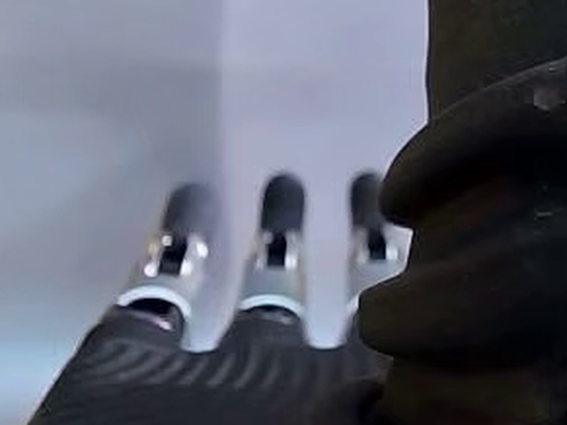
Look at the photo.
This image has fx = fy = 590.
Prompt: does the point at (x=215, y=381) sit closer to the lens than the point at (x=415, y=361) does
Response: No.

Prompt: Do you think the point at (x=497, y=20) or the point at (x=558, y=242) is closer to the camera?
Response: point at (x=558, y=242)

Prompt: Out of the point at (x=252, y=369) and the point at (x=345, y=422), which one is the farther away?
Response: point at (x=252, y=369)

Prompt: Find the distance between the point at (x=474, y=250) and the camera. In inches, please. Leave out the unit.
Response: 2.4

